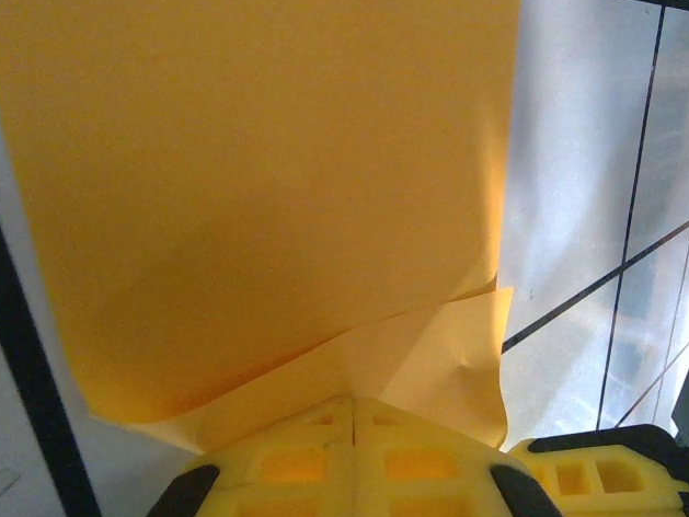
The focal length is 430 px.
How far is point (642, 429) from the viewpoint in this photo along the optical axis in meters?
0.125

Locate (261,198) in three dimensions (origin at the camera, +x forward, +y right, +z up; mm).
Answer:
(70, -13, 10)

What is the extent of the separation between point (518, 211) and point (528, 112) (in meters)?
0.026

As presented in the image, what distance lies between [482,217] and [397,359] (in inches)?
1.63

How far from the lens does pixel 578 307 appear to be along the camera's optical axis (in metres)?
0.163

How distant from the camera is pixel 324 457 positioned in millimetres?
68

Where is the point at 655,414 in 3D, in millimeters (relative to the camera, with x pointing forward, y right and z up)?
(289, 209, -105)

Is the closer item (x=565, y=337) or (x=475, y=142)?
(x=475, y=142)

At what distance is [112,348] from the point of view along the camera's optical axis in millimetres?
61

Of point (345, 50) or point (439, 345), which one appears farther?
point (439, 345)

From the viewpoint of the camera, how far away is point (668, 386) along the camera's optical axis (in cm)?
29.4

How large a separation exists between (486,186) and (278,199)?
0.193ft

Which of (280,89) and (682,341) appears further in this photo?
(682,341)

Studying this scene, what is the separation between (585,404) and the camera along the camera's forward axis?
19.4cm

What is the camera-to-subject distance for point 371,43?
3.02 inches

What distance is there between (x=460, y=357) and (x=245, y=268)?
6.8cm

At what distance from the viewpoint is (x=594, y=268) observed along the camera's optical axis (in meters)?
0.164

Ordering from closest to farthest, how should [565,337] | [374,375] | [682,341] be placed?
[374,375] → [565,337] → [682,341]

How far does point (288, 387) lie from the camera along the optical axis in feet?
0.266

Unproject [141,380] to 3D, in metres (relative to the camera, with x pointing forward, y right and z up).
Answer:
(0.064, -0.030, -0.018)

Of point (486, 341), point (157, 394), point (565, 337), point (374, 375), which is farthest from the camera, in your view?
point (565, 337)

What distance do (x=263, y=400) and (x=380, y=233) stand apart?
0.039m

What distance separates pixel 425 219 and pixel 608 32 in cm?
9.3
